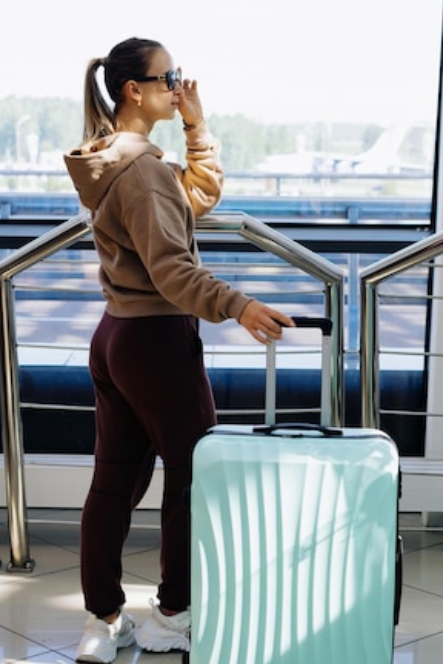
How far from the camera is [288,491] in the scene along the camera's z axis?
2.30 metres

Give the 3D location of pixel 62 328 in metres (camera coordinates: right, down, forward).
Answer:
(-0.54, -0.01, 4.15)

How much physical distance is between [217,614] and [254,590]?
9 centimetres

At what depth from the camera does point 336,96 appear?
157 inches

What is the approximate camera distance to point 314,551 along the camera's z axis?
232 centimetres

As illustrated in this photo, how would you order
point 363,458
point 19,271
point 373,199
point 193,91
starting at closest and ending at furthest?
point 363,458
point 193,91
point 19,271
point 373,199

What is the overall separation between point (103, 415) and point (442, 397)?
4.98 ft

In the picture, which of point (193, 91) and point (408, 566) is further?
point (408, 566)

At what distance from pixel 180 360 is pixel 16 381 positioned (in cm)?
88

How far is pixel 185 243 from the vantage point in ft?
8.26

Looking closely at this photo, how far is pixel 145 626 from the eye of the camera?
9.54ft

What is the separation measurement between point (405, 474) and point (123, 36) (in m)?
1.67

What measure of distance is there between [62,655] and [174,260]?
3.42 ft

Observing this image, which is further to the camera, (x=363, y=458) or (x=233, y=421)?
(x=233, y=421)

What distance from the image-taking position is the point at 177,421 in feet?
8.81

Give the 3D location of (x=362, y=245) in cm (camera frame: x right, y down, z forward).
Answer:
(46, -28, 395)

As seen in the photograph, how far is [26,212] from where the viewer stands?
13.4 feet

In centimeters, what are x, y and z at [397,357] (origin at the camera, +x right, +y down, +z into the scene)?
(61, 9, 420)

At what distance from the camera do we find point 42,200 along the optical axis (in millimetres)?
4069

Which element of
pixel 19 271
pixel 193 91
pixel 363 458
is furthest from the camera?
pixel 19 271

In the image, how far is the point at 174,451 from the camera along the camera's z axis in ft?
8.87

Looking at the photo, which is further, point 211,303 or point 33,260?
point 33,260

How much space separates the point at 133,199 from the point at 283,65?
1618 mm
